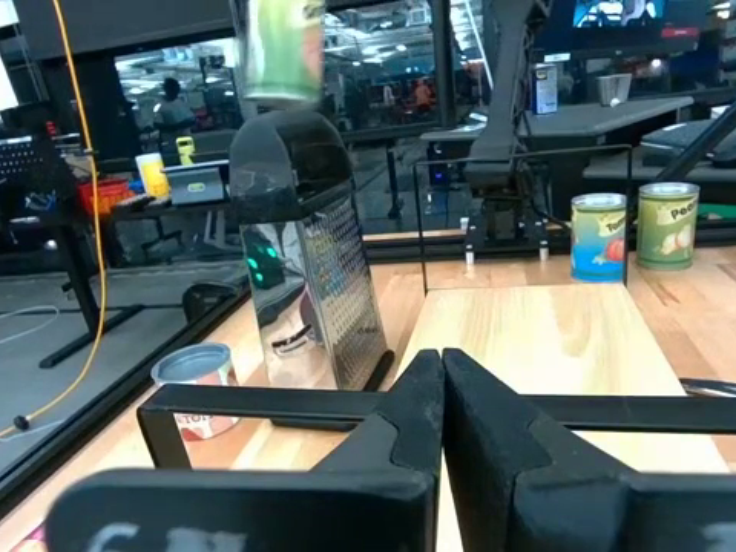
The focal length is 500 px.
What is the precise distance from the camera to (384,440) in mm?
65

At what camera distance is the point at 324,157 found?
40.0 cm

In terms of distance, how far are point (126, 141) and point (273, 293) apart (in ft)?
12.733

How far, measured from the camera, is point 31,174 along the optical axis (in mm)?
2155

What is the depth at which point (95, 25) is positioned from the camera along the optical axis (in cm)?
335.7

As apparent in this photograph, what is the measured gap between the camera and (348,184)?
0.428m

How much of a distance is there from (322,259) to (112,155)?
12.810 feet

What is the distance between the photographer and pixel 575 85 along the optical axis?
129.7 cm

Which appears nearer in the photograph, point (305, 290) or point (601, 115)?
point (305, 290)

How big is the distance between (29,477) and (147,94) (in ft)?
12.563

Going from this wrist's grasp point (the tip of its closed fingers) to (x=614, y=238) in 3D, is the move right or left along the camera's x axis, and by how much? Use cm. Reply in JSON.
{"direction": "right", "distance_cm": 27.9}

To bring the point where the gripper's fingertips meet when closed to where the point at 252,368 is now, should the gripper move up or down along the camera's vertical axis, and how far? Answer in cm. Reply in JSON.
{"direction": "down", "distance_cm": 7.6}

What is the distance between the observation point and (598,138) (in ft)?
3.199

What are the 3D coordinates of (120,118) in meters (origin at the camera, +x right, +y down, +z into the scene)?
(-1.795, -1.140, 3.679)

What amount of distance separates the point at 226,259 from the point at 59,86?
59.76 inches

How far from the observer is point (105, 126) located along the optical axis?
3.664 metres

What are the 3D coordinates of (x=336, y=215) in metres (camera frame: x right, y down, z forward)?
(-0.025, -0.049, 0.405)

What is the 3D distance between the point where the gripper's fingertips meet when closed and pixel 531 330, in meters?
0.337

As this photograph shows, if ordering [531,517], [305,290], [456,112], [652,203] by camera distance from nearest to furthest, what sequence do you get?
[531,517]
[305,290]
[652,203]
[456,112]

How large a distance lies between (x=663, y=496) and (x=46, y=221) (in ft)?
8.732

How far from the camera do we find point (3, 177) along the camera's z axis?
7.164 feet

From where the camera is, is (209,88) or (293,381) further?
(209,88)

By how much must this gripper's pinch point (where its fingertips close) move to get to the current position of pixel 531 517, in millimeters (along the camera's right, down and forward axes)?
(3, 6, -56)

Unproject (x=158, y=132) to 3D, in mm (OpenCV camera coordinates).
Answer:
(-1545, -1059, 3741)

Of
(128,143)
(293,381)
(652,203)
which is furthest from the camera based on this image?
(128,143)

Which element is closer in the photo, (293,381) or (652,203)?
(293,381)

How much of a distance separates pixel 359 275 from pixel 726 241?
552mm
